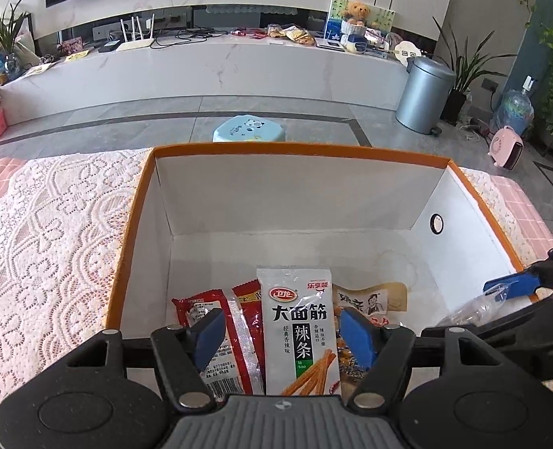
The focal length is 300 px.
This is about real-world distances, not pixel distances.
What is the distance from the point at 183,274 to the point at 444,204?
11.01 inches

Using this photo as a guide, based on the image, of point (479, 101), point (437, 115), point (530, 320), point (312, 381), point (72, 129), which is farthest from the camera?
point (479, 101)

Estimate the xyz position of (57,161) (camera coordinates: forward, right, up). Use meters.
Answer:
(0.387, -0.362, 0.111)

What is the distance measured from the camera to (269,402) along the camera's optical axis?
59mm

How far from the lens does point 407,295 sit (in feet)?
0.928

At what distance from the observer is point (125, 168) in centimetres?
38.0

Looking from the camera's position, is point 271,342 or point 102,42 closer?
point 271,342

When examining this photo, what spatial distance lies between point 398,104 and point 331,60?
1.592 ft

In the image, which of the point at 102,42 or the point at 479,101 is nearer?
the point at 102,42

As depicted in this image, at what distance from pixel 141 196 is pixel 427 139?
62.35 inches

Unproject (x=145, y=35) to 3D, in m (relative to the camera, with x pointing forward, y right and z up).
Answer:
(1.261, -0.710, 1.041)

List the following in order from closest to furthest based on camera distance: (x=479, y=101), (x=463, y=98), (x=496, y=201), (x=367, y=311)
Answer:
(x=367, y=311) < (x=496, y=201) < (x=463, y=98) < (x=479, y=101)

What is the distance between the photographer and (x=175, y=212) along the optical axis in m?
0.281

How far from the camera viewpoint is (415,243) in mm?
330

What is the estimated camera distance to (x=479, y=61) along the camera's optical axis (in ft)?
4.474

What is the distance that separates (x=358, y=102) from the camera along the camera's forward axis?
60.44 inches

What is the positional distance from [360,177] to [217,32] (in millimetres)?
1577

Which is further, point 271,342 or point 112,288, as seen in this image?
point 271,342

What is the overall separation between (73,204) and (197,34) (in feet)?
4.720

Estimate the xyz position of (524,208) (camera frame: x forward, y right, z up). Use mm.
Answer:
(437, 491, 43)

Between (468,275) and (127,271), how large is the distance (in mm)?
292

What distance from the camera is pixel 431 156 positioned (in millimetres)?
265

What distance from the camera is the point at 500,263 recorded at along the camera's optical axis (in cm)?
20.2
